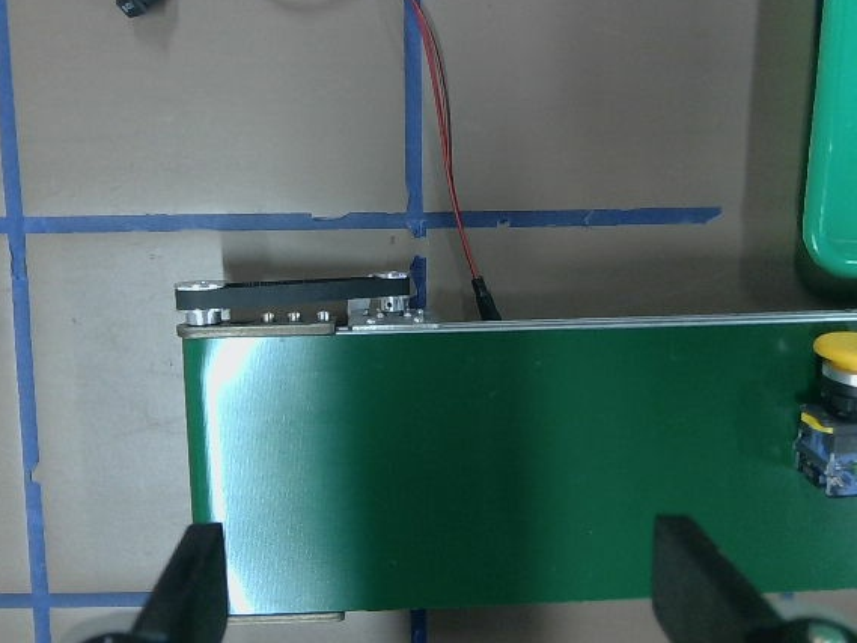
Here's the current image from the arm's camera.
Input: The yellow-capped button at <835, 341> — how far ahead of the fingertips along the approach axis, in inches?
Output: Something like 7.7 inches.
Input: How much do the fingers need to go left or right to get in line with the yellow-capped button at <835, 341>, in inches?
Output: Looks like 8.7 inches to the right.
